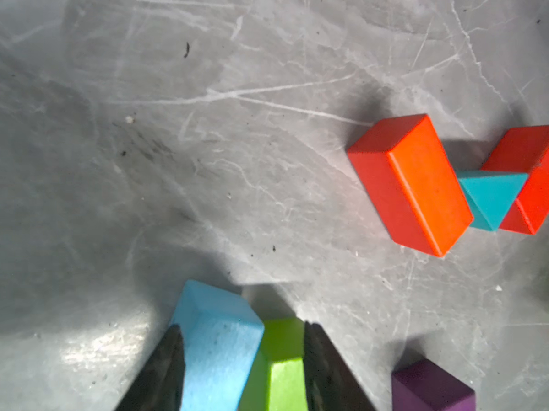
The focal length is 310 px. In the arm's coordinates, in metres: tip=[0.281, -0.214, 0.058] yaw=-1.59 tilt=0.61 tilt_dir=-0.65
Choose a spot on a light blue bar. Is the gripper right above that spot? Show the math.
Light blue bar: at (219, 365)
Spot straight below the gripper: (240, 319)
Gap right in the image ≈ -0.008 m
Gap up in the image ≈ -0.013 m
Image right, in the arm's axes = (cos(yaw), sin(yaw)) = (cos(-1.59), sin(-1.59)) = (-0.019, -1.000)
Image up, in the arm's axes = (-sin(yaw), cos(yaw)) = (1.000, -0.019)
Move = gap right × image right + gap up × image up = -0.008 × (-0.019, -1.000) + (-0.013) × (1.000, -0.019) = (-0.013, 0.008) m
New position = tip + move = (0.281, -0.214) + (-0.013, 0.008) = (0.268, -0.206) m
Distance to move = √((-0.013)² + 0.008²) = 0.015 m
Lined up (within 0.02 m)? 0.015 < 0.02, so yes
